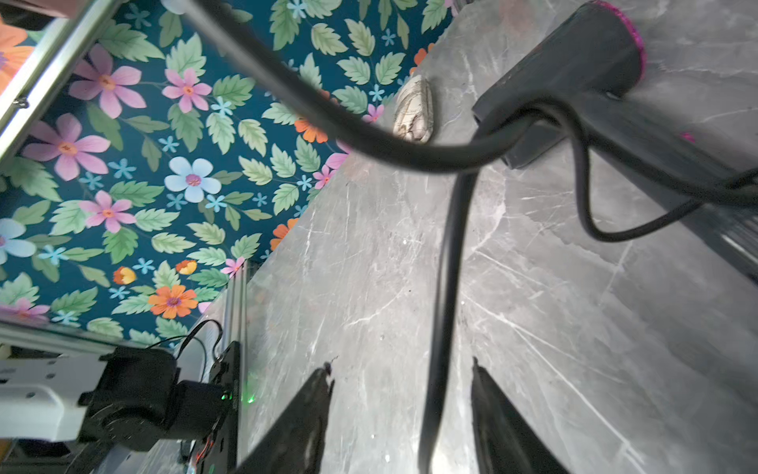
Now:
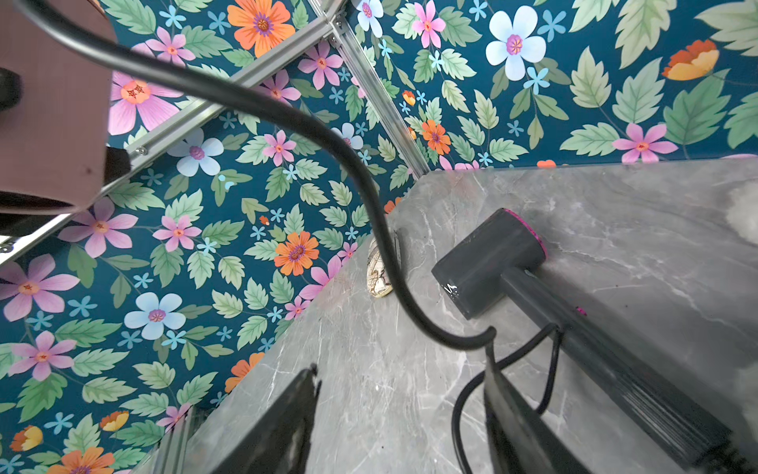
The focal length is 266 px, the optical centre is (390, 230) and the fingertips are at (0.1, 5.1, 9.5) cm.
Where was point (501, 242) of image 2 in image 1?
[579, 53]
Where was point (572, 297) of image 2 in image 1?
[671, 127]
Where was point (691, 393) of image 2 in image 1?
out of view
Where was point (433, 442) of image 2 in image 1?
[461, 287]
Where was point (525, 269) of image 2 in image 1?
[607, 92]
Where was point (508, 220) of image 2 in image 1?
[598, 19]
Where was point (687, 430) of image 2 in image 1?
out of view
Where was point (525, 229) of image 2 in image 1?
[623, 28]
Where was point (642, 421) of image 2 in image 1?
[745, 262]
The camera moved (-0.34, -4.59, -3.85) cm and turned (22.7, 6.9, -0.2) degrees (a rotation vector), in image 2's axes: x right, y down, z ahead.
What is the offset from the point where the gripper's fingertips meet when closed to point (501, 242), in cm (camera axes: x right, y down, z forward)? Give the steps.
Match in image 1: (579, 53)
Lens distortion: small, but non-square pixels can throw off triangulation
Estimated depth ≈ 28.8 cm
Right of the camera ≈ 11.9 cm
Down from the camera ≈ 1.2 cm
Offset = (right, down, depth) - fingertips = (11.9, 1.2, 28.8) - (0.1, 5.1, 9.5) = (11.8, -3.9, 19.3) cm
Between the fingers? no
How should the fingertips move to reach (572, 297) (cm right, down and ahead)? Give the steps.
Match in image 1: (671, 127)
Lens distortion: small, but non-square pixels can throw off triangulation
Estimated depth ≈ 27.0 cm
Right of the camera ≈ 18.4 cm
Down from the camera ≈ 6.4 cm
Offset = (right, down, depth) - fingertips = (18.4, 6.4, 27.0) - (0.1, 5.1, 9.5) = (18.3, 1.3, 17.5) cm
Between the fingers? no
